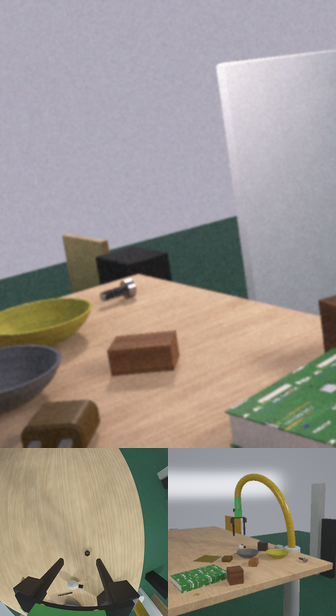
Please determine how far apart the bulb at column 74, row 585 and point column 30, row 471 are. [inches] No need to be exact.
16
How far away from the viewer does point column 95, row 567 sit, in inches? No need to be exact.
9
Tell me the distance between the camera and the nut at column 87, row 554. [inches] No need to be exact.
8
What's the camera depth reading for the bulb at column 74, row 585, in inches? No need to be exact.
8
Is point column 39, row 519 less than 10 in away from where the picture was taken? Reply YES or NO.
YES
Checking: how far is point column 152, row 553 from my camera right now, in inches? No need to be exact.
42
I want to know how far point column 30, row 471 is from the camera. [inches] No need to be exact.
8
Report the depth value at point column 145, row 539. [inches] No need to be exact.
41
